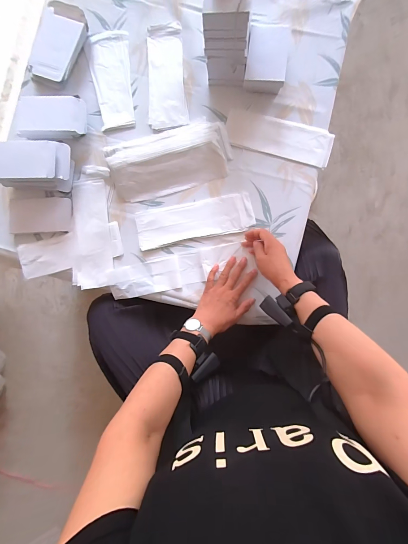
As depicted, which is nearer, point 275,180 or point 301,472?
point 301,472

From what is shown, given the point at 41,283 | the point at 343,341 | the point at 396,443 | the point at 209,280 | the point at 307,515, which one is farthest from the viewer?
the point at 41,283

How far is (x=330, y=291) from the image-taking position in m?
0.57

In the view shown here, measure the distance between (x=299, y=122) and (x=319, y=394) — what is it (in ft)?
1.98

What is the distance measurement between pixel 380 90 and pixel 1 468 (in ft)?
7.56

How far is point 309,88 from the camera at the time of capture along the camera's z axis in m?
0.64

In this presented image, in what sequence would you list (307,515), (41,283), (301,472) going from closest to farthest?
(307,515) < (301,472) < (41,283)

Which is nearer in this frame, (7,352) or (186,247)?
(186,247)

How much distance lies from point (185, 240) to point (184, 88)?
38.3 centimetres

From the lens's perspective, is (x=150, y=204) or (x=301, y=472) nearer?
(x=301, y=472)

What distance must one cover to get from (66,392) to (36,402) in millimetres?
122

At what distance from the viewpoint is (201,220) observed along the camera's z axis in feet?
2.07

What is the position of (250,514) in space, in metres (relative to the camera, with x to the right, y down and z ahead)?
(0.038, 0.195, 0.212)

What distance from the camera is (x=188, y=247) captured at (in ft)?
2.09

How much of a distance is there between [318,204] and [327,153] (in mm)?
487

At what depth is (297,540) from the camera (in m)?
0.19

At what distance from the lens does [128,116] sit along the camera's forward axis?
0.67m

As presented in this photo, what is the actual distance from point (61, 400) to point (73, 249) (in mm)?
952

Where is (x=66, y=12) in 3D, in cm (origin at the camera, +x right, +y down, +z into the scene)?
(-34.0, -63.9, 65.1)

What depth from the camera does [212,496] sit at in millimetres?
234

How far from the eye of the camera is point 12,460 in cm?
117.3

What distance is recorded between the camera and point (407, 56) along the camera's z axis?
112.5cm

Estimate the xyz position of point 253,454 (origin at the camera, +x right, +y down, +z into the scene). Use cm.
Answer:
(5.1, 19.1, 27.7)
